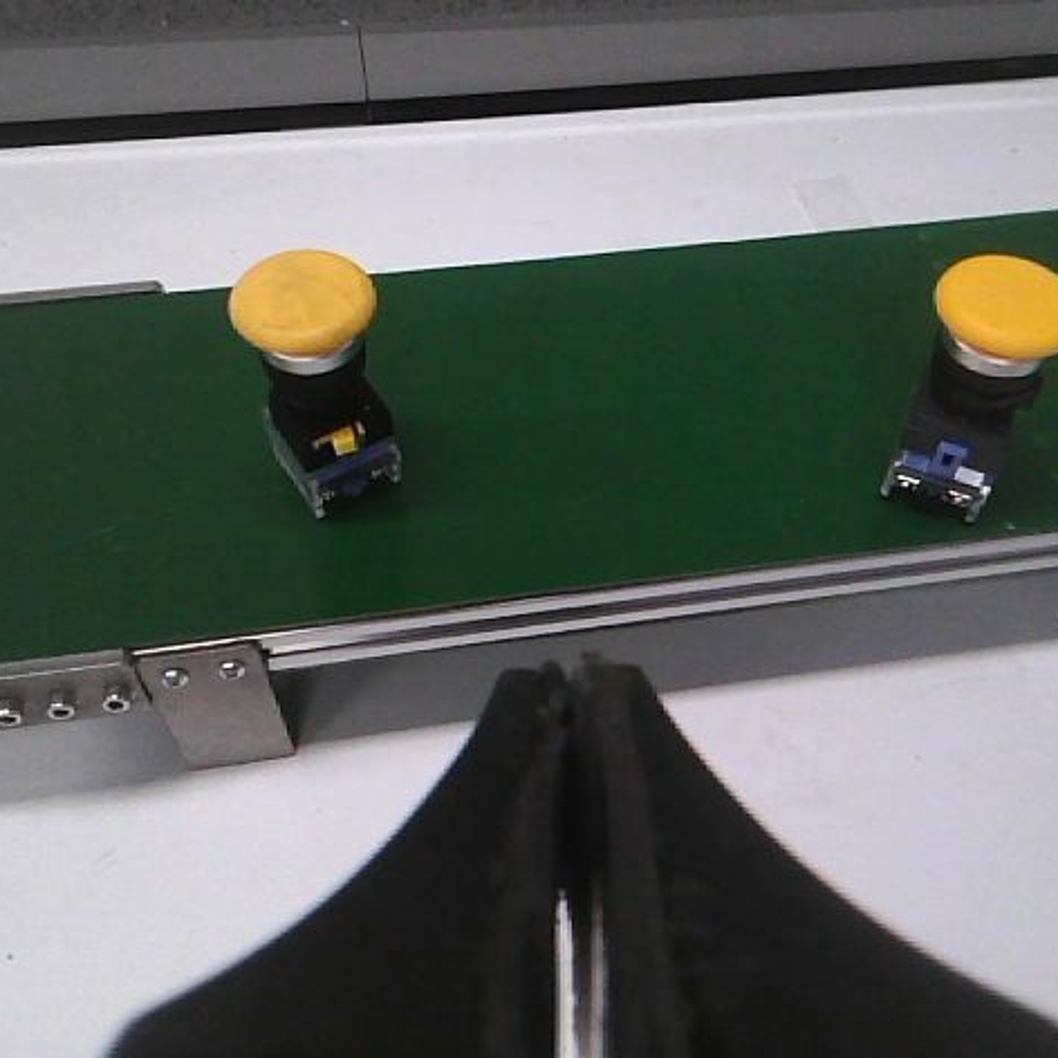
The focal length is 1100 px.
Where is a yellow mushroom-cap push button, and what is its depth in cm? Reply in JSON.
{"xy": [305, 303], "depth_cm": 28.9}
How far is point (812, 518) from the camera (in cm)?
34.0
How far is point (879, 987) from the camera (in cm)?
6.3
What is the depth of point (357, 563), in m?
0.326
